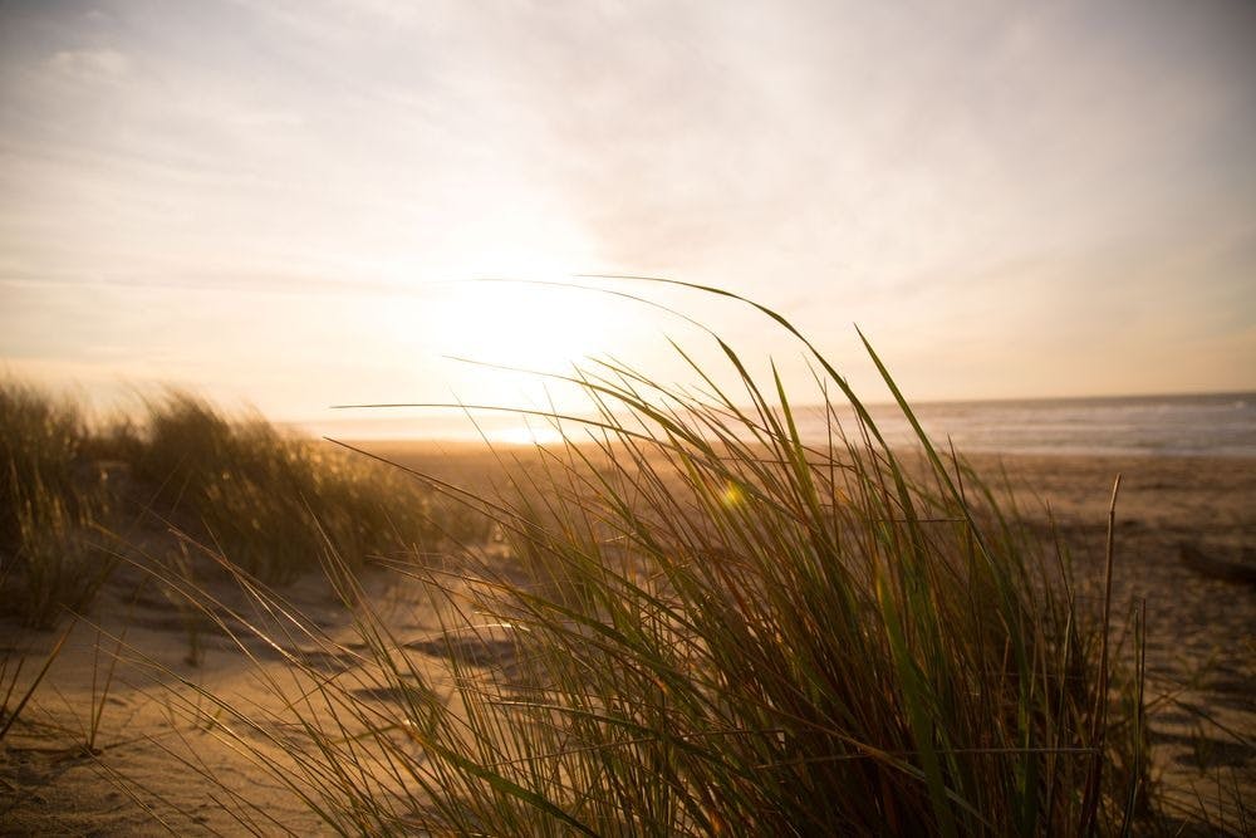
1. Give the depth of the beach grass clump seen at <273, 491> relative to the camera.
13.4 feet
